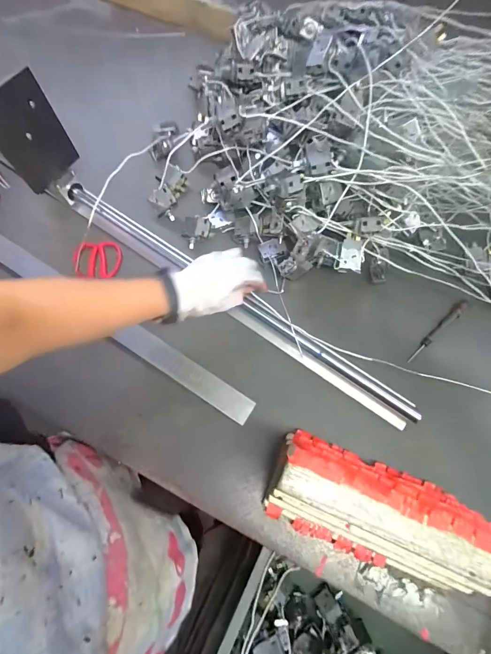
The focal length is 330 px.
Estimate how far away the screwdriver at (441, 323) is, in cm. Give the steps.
Edges: (466, 300), (408, 363)
Real size across the line of sight ≈ 13.4 cm
Size in the image = √((466 - 408)² + (363 - 300)²) = 86 px
Distance = focal length · real size / size in the image = 330 · 13.4 / 86 = 51.4 cm
